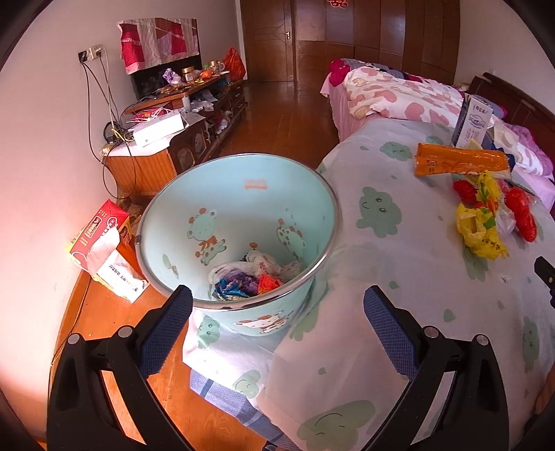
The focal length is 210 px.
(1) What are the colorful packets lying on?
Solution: A pale, patterned table cover
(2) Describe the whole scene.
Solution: A large pale green tub with cartoon prints and some crumpled cloth inside stands beside a table with a patterned cover. Colorful packets and an orange item lie on the table, and a bed with pink bedding is behind it. On the left are a cluttered wooden cabinet and a red and white box on a shiny brown floor, with black gripper fingers in the foreground.
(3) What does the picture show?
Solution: A robot gripper's view of a home room with a pale green tub, a covered table holding packets, a bed and a cluttered wooden cabinet.
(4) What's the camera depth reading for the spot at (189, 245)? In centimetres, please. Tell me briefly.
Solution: Estimated at 30.9 cm.
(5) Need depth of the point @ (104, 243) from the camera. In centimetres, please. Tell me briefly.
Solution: Close to 65.4 cm.
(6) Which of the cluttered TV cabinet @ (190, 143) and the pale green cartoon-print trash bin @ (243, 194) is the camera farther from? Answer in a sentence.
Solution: The cluttered TV cabinet is more distant.
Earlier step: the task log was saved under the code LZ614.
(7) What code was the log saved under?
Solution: The log was saved under the code LZ614.
